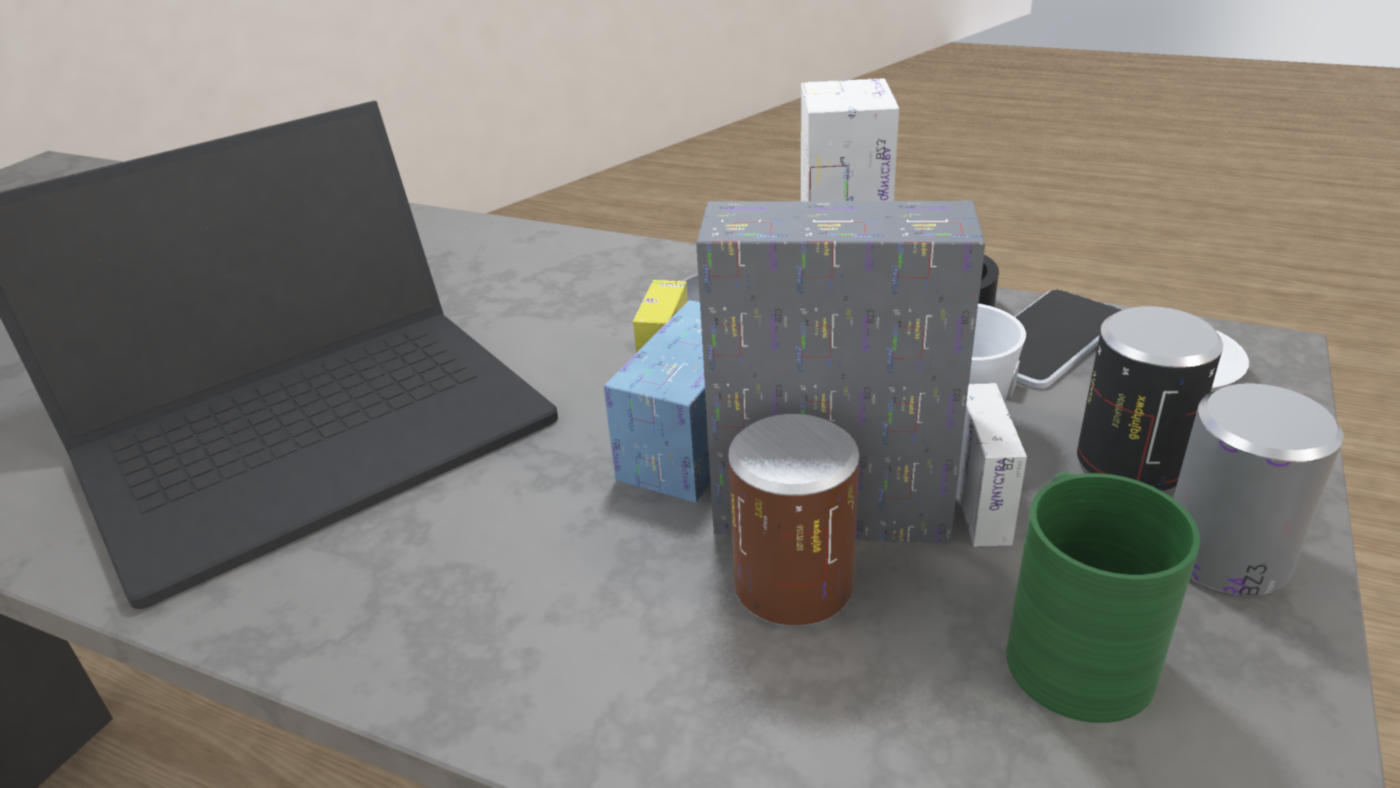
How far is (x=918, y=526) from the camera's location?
64.6 centimetres

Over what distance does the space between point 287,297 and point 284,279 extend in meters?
0.015

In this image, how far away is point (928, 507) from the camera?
637mm

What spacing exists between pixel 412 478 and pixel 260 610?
13.8 cm

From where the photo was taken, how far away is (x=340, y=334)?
34.51 inches

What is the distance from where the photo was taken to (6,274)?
727 mm

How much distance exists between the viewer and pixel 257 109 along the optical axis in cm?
284.9

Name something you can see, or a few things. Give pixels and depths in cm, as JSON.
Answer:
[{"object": "can", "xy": [1147, 393], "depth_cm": 63.6}]

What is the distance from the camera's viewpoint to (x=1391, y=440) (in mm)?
2187

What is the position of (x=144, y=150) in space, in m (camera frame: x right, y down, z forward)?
(-1.500, -0.657, 2.690)

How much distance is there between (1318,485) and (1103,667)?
170 mm

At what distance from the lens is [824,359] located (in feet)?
1.916

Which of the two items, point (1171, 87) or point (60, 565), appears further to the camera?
point (1171, 87)

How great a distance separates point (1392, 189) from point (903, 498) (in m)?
3.478

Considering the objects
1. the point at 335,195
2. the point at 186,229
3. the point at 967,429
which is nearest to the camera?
the point at 967,429

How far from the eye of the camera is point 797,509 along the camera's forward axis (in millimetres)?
543

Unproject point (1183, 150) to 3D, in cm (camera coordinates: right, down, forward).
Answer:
(177.1, -89.2, 364.9)

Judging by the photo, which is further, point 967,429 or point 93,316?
point 93,316
